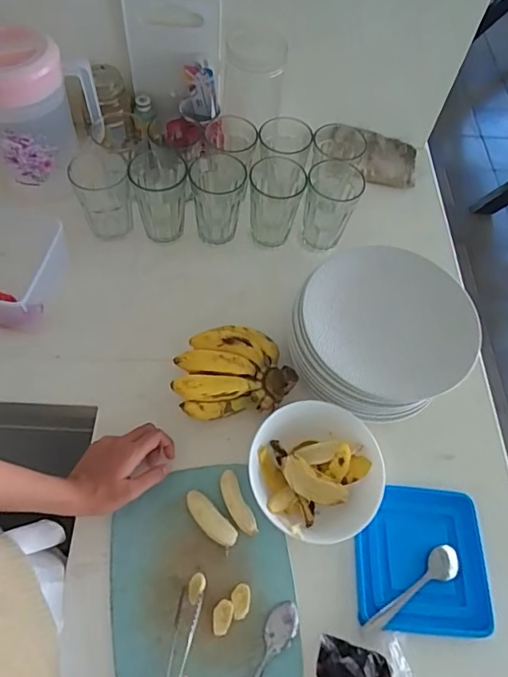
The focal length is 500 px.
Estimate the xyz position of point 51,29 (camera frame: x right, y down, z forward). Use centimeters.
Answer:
(-30.7, -46.9, 69.7)

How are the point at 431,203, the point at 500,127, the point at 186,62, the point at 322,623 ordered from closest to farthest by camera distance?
the point at 322,623, the point at 186,62, the point at 431,203, the point at 500,127

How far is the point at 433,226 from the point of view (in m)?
0.806

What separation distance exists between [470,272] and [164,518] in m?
1.481

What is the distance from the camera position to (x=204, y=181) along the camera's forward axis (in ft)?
2.252

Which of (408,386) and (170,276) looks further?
(170,276)

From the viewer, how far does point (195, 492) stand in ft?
1.844

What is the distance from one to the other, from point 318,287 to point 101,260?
32.0 centimetres

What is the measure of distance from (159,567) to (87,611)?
0.508ft

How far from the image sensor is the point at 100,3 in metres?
0.648

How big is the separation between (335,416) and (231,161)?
377mm

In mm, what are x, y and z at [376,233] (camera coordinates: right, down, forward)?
(202, -177, 807)

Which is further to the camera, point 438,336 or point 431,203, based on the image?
point 431,203

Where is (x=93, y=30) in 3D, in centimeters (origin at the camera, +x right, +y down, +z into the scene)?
(-24.4, -46.9, 70.0)

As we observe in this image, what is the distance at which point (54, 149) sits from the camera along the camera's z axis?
2.197 feet

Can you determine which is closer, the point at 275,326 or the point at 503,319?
the point at 275,326

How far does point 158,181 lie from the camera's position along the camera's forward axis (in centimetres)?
68.8

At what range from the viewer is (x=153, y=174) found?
68.3cm

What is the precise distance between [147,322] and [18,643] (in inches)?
14.64

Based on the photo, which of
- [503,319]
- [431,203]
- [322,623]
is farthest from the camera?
[503,319]

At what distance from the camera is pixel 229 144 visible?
716 millimetres

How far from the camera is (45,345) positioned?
0.639 meters

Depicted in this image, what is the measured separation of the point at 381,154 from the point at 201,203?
387mm
